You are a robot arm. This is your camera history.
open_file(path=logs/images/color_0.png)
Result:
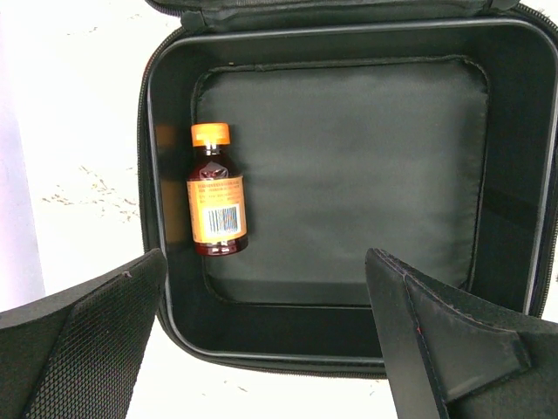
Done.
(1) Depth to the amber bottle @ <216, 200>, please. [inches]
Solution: 10.2 inches
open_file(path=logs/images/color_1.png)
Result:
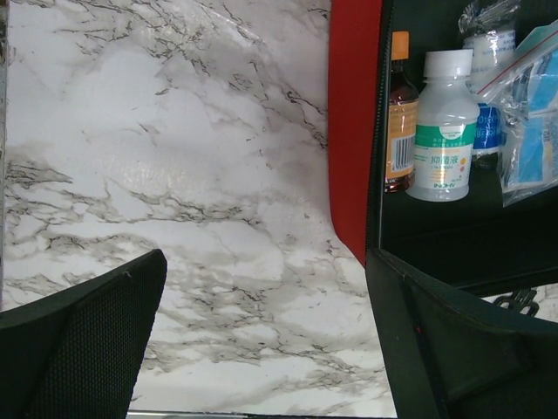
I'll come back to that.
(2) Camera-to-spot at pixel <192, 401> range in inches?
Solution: 13.7 inches
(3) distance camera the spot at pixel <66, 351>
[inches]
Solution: 3.1 inches
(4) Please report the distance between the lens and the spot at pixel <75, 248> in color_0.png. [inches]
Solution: 13.3 inches
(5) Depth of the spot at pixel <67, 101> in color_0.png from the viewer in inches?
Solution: 12.0 inches
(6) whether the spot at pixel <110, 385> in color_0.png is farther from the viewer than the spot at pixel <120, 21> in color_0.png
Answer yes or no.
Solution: no
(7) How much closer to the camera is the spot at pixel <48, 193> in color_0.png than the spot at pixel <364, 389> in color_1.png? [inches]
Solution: 2.5 inches
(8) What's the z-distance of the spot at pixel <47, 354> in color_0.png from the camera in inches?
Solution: 2.9 inches
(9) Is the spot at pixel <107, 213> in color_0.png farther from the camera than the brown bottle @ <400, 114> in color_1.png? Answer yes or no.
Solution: yes
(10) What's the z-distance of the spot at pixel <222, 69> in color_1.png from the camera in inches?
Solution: 9.1 inches
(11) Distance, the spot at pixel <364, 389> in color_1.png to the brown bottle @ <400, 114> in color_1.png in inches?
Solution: 12.5 inches
